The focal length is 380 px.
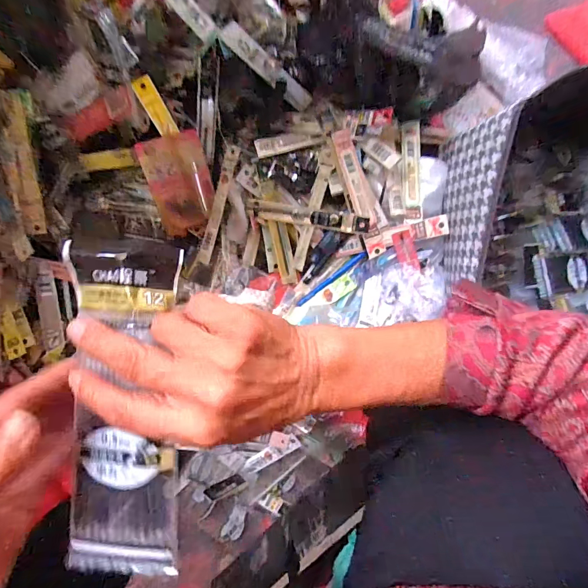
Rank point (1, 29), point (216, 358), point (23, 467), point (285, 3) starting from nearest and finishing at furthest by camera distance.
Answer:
point (216, 358) → point (23, 467) → point (1, 29) → point (285, 3)

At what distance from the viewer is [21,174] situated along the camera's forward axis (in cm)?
52.0

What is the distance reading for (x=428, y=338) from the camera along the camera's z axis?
22.8cm

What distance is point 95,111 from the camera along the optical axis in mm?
514

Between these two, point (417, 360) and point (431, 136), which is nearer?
point (417, 360)

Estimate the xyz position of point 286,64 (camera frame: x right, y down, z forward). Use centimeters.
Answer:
(-1.0, -29.8, 49.7)

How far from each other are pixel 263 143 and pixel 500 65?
1.259 ft

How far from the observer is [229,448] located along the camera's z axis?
1.912 feet

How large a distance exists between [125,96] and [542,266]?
0.63 m

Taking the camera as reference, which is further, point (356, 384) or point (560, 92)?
point (560, 92)

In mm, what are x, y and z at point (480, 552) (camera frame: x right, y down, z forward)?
(111, 154, 228)

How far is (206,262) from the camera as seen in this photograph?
1.911 feet

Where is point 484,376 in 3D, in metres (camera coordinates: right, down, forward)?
(0.109, 0.047, 0.220)

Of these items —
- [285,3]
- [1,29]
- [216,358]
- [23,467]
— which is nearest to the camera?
[216,358]

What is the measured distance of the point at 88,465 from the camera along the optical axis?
209 millimetres

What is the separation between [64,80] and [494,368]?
0.60m

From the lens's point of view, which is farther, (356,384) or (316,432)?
(316,432)

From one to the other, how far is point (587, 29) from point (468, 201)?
39.1 centimetres

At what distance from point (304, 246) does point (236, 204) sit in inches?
4.64

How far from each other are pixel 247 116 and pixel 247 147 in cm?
4.2

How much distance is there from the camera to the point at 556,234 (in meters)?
0.57

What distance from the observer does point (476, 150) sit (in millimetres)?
481

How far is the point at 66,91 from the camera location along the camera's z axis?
50.7cm
